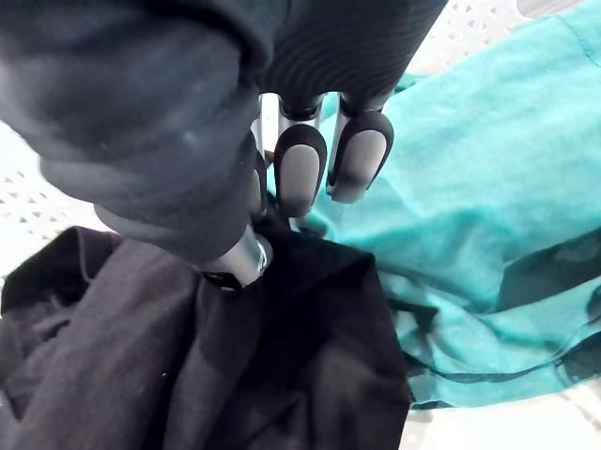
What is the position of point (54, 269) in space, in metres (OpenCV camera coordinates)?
(-0.129, 0.018, 0.154)

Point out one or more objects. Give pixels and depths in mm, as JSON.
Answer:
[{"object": "teal cloth", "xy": [470, 187], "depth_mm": 140}]

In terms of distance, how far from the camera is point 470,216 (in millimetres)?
137

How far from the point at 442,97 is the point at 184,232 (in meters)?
0.158

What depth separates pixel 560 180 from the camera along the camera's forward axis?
12.6 centimetres

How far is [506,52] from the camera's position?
147 mm

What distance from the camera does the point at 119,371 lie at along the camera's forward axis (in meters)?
0.093

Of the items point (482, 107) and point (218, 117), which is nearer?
point (218, 117)

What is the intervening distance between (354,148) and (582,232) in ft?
0.387

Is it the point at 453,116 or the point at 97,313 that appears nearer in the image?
the point at 97,313

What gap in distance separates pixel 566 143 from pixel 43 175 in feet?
0.605

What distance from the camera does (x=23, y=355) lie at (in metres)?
0.126

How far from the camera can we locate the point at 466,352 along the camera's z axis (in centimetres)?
13.9

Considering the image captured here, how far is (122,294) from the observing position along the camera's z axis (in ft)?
0.356

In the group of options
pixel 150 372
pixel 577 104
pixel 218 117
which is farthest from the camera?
pixel 577 104

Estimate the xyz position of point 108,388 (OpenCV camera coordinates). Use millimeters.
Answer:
(-59, 48, 91)

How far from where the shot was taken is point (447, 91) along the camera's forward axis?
154 millimetres

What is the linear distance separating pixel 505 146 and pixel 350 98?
0.108 m
